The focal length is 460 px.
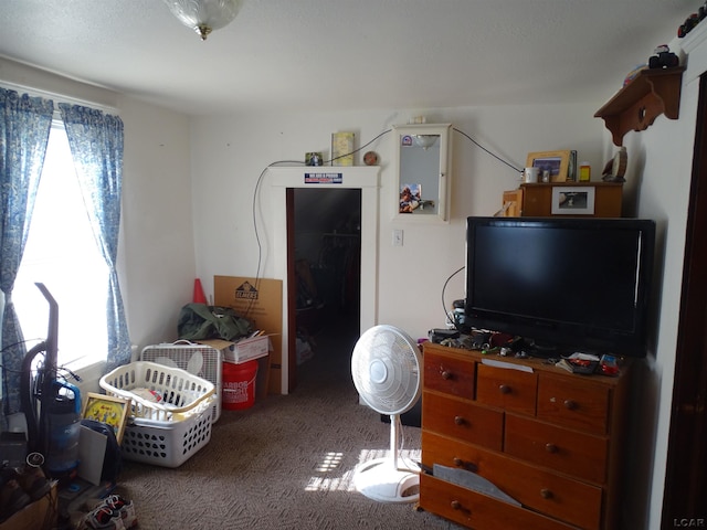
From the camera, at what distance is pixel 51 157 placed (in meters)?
2.58

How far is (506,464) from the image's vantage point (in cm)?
200

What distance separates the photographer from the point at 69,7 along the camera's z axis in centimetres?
155

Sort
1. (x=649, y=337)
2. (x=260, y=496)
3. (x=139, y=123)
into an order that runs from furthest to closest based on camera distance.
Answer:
(x=139, y=123) → (x=260, y=496) → (x=649, y=337)

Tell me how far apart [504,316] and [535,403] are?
0.44m

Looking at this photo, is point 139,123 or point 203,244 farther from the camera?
point 203,244

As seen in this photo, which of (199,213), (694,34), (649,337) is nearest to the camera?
(694,34)

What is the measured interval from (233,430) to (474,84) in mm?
2596

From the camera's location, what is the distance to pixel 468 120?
3.04 m

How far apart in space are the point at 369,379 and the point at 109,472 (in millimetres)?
1451

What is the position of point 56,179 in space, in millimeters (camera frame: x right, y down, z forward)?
(-1701, -491, 2631)

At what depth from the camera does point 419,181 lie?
307 cm

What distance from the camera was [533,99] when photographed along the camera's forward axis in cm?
282

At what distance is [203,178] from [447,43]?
7.82ft

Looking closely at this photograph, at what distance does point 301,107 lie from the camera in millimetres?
3172

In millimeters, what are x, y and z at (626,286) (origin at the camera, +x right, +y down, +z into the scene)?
(1097, 86, 1841)

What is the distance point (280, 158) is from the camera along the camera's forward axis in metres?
3.44

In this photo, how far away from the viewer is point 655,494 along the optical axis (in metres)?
1.72

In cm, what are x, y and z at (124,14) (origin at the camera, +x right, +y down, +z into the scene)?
(-81, -88, 161)

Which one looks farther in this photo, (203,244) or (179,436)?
(203,244)

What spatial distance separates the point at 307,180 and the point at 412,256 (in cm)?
95

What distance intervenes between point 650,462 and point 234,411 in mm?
2539

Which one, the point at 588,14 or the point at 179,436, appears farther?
the point at 179,436
